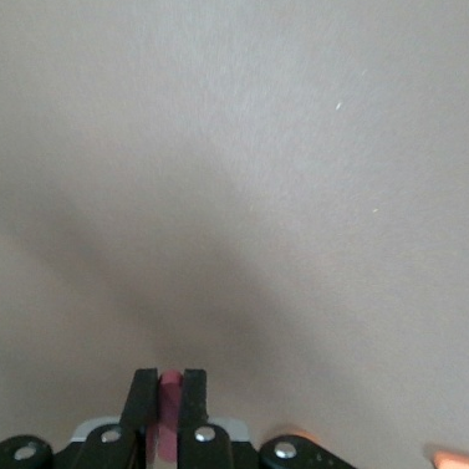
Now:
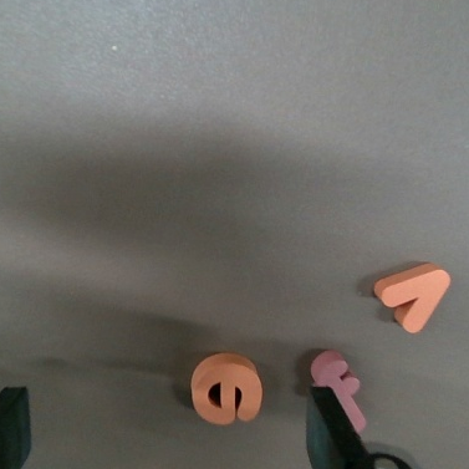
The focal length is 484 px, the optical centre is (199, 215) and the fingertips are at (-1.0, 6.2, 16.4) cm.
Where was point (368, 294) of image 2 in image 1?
[428, 457]
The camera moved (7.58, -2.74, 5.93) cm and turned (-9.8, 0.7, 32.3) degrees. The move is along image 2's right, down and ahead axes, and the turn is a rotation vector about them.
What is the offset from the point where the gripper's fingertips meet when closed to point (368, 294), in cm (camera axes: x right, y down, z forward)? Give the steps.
In image 1: (428, 457)
Lens distortion: small
Corrected for the turn = (428, 457) rotated by (9.8, -0.7, -32.3) degrees = (478, 218)
Parallax in x = 478 − 368 = 110 px
Pixels from centre = 478 − 199 = 279 px
Depth = (focal length × move right − pixels from centre × move ahead) / parallax = (484 × 7.58 − 279 × 5.93) / 110 = (3668.72 − 1654.47) / 110 = 2014.25 / 110 = 18.3 cm
Right of the camera = (x − centre x) × depth / focal length = (368 − 199) × 18.3 / 484 = 6.4 cm
Down from the camera = (y − centre y) × depth / focal length = (294 − 215) × 18.3 / 484 = 3.0 cm
Offset = (right, down, depth) − fingertips = (6.4, 3.0, 18.3) − (-1.0, 6.2, 16.4) = (7.4, -3.2, 1.9) cm
Between the fingers? no
